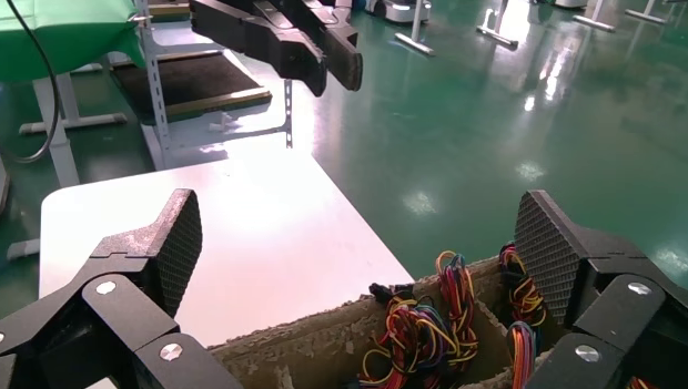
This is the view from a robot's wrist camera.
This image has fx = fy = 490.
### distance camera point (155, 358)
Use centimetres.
Maybe 7.9 centimetres.

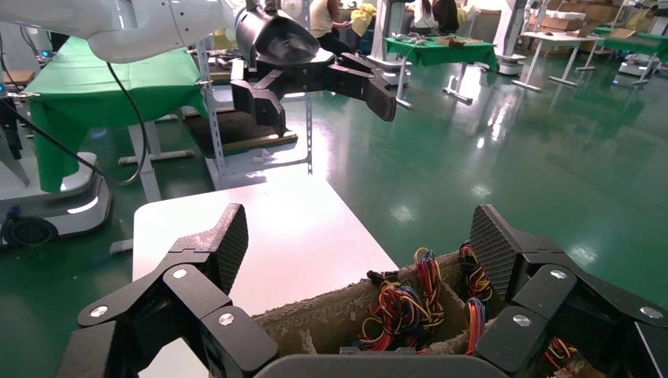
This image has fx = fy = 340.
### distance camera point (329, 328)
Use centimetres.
Maybe 42.8 centimetres.

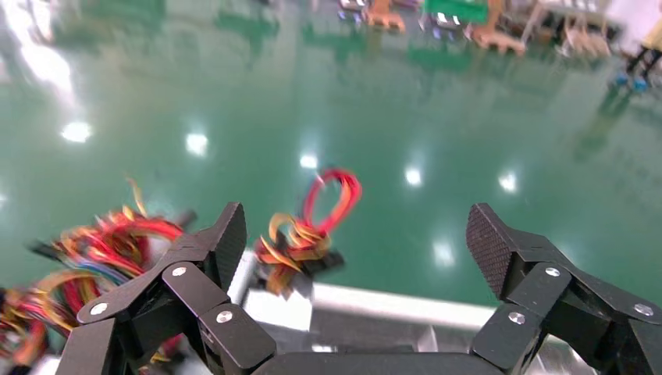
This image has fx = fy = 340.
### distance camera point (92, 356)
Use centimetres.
Maybe 7.0 centimetres.

